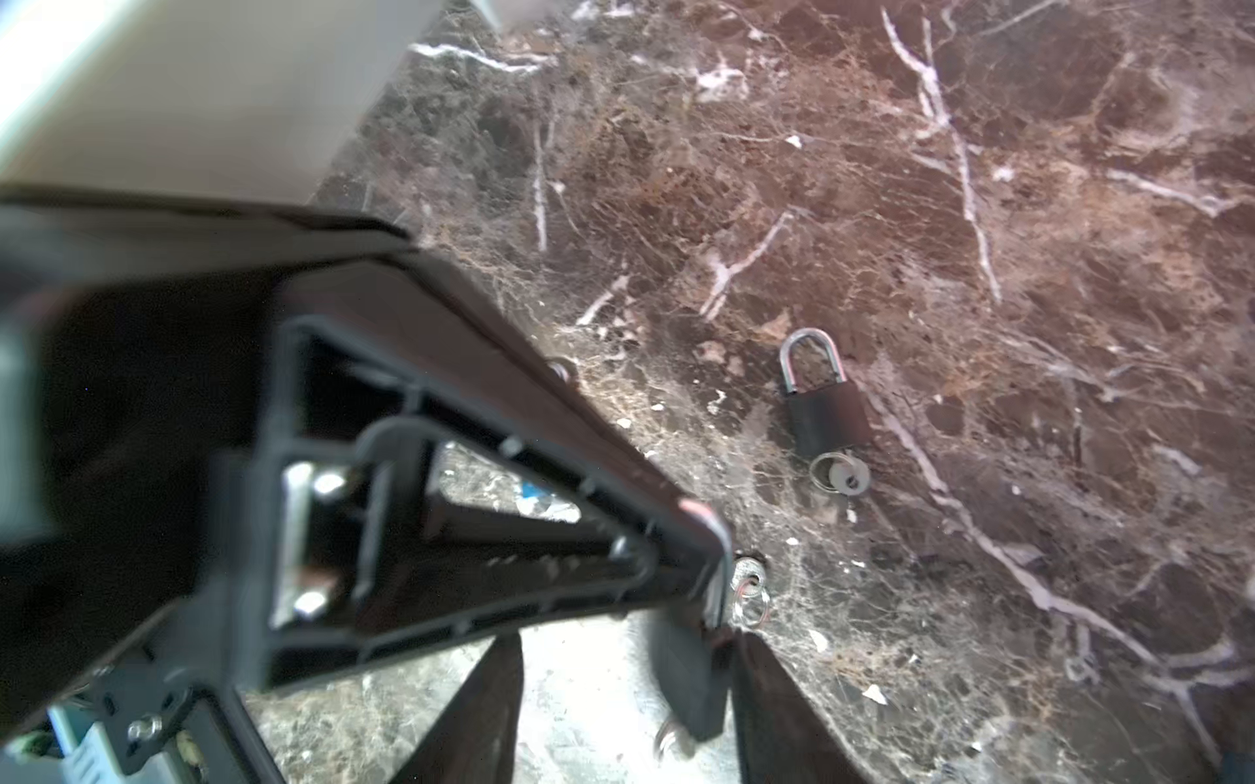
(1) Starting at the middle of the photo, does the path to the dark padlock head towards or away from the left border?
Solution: away from
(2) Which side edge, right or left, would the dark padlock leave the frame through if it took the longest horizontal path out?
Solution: left
